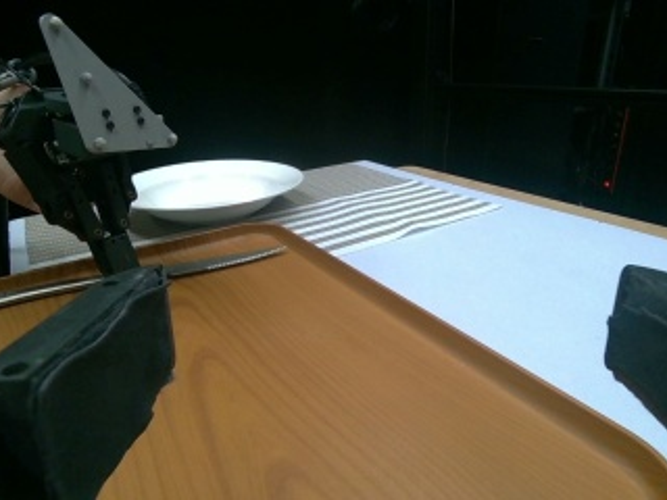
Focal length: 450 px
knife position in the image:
[219, 263]
